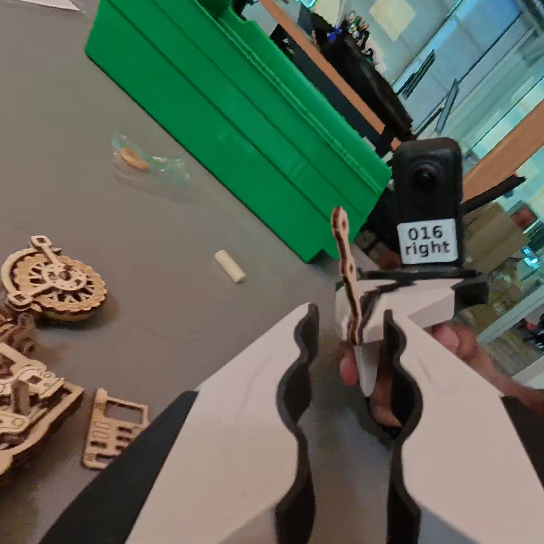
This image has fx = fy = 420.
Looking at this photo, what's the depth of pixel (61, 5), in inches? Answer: 19.5 in
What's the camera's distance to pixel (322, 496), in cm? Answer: 21.9 cm
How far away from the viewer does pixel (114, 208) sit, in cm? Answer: 30.6 cm
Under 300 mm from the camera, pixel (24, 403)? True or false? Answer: true
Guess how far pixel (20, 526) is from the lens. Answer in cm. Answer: 14.1 cm
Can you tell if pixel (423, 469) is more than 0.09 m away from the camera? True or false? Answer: false
